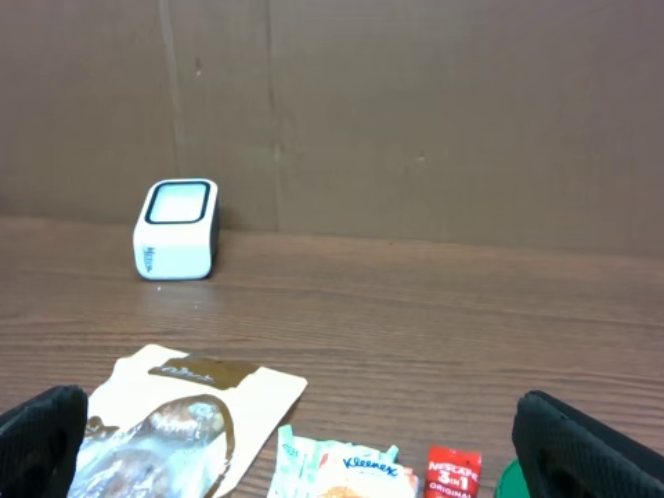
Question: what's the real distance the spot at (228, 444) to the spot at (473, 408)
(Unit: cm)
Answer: 18.2 centimeters

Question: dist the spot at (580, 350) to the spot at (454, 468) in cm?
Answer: 19.4 centimeters

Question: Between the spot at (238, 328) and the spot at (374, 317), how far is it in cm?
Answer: 13.5 centimeters

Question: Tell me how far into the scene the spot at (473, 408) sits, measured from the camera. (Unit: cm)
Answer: 34.4 centimeters

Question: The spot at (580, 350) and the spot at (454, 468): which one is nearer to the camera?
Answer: the spot at (454, 468)

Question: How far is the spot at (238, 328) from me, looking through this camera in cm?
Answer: 43.4 centimeters

